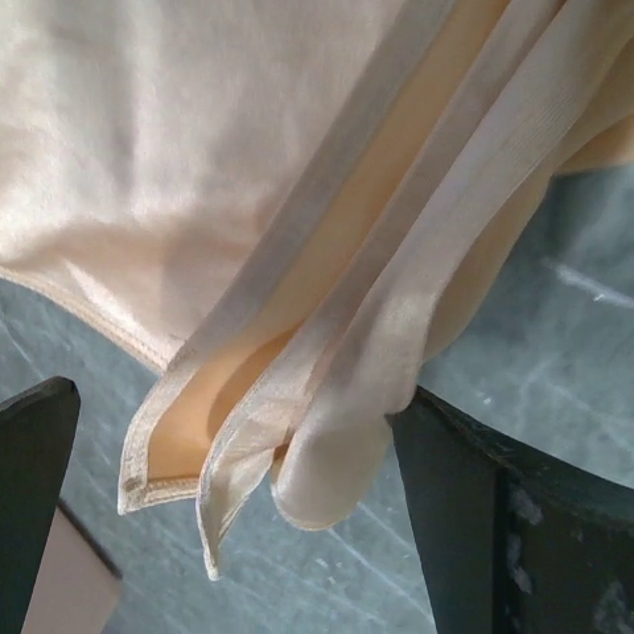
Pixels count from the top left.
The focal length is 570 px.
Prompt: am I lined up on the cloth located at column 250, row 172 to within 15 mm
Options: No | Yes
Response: No

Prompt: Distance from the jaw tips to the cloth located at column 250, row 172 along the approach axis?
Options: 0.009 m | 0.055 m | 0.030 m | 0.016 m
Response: 0.055 m

